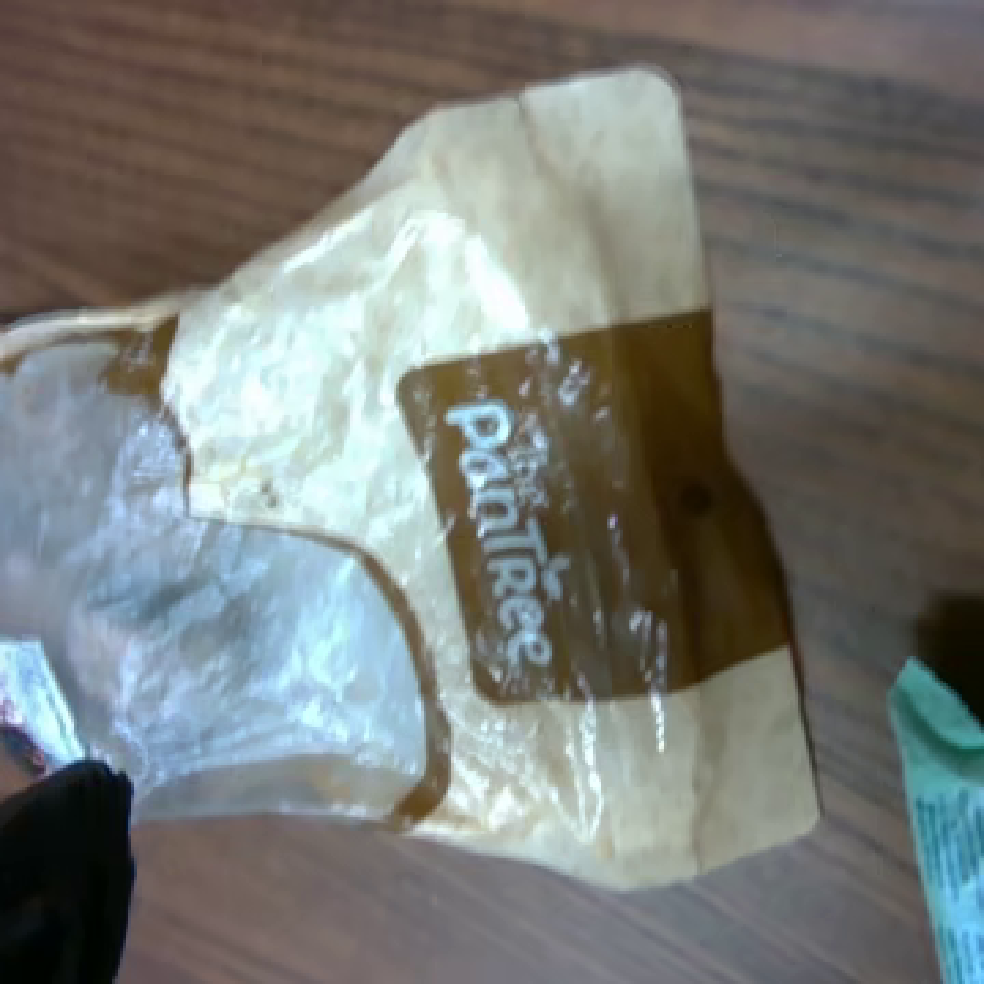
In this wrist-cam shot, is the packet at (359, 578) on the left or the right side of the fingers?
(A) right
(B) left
B
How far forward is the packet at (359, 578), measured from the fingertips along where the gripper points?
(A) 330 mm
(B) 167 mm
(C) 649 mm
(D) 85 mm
D
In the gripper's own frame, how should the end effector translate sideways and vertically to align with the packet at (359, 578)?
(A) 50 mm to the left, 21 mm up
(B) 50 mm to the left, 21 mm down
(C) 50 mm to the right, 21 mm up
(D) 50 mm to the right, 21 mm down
B
